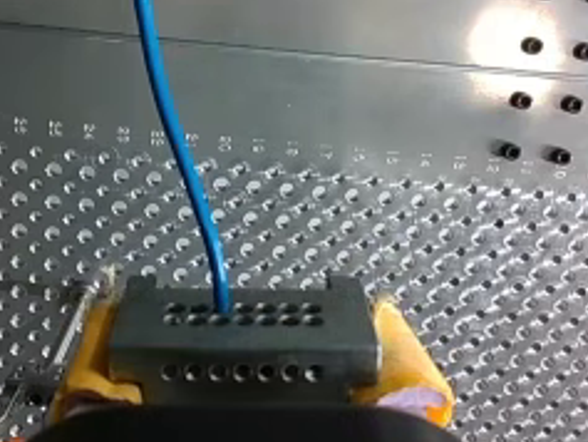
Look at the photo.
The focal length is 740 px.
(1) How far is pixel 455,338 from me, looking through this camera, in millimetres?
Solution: ~490 mm.
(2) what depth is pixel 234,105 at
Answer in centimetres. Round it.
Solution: ~43 cm.
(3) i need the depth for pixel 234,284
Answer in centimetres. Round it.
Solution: ~46 cm.
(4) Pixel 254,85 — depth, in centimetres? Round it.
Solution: ~43 cm.
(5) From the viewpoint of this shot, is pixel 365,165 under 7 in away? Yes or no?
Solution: No.
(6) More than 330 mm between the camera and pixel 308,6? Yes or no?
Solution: Yes.
